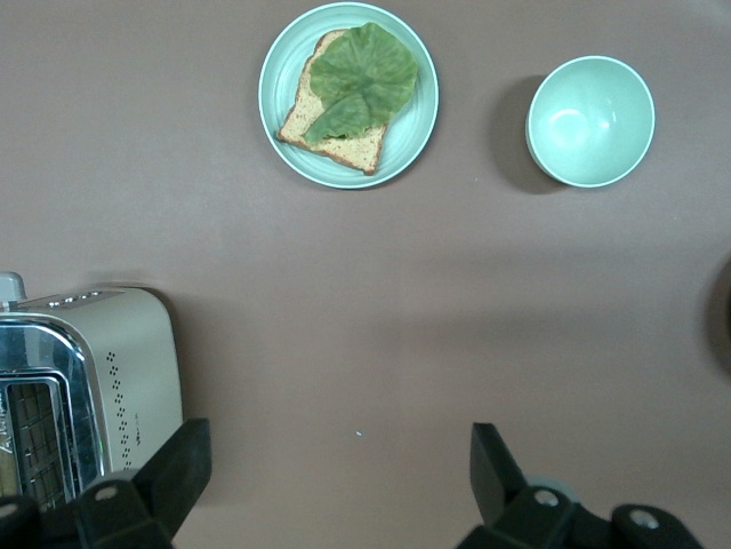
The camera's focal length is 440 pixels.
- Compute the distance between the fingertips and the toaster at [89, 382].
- Around 12.0 inches.
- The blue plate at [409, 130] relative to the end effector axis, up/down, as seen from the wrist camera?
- 7.9 inches up.
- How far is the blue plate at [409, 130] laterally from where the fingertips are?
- 2.2 inches to the right.
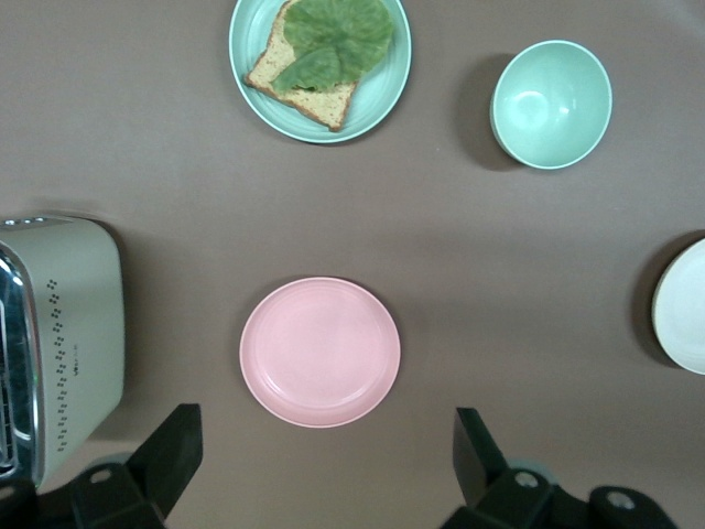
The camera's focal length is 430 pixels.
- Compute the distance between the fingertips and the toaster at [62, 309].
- Around 13.4 inches.
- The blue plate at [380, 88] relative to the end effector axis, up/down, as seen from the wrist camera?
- 9.4 inches up.
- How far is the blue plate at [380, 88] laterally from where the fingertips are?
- 1.5 inches to the right.
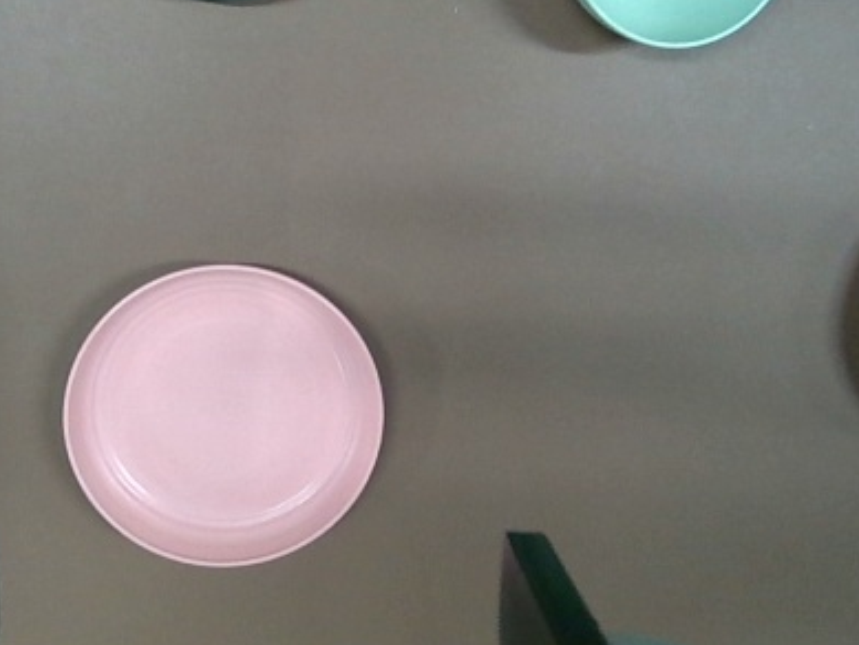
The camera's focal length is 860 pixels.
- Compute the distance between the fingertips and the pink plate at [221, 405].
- Around 15.5 inches.
